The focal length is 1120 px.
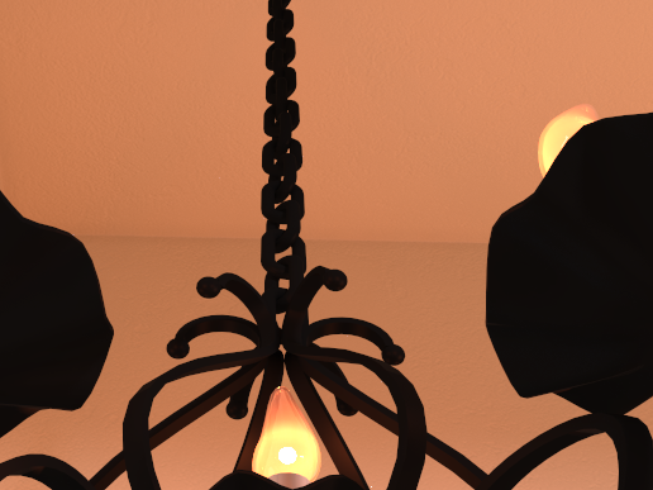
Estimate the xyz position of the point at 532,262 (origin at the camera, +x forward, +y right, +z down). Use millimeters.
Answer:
(374, 68, 6)

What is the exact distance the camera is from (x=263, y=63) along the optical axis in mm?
1374

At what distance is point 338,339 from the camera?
1349mm

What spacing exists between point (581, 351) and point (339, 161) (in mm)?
1093

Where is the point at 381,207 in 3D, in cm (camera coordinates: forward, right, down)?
(151, 7, -5)

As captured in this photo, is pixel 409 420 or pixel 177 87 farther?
pixel 177 87

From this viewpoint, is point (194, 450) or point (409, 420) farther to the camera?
point (194, 450)

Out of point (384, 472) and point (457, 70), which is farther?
point (457, 70)

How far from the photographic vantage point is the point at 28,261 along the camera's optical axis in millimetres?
377

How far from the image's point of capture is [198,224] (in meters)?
1.51

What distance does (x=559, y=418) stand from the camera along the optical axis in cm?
125

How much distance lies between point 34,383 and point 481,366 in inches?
38.4

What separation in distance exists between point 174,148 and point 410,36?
13.1 inches

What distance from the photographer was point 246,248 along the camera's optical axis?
1.51m

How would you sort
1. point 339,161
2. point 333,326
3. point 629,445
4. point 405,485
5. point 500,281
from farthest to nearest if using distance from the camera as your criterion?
1. point 339,161
2. point 333,326
3. point 405,485
4. point 500,281
5. point 629,445

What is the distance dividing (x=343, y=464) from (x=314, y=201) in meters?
0.87

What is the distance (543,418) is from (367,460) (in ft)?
0.70

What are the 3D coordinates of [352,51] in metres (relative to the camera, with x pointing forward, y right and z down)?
(1.37, 0.03, -0.23)

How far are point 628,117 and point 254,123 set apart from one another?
1.09 metres

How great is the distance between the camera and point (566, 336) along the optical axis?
1.25 feet

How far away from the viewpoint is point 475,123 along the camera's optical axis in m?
1.44

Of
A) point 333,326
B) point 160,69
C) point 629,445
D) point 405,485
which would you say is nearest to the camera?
point 629,445

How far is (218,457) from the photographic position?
117 cm
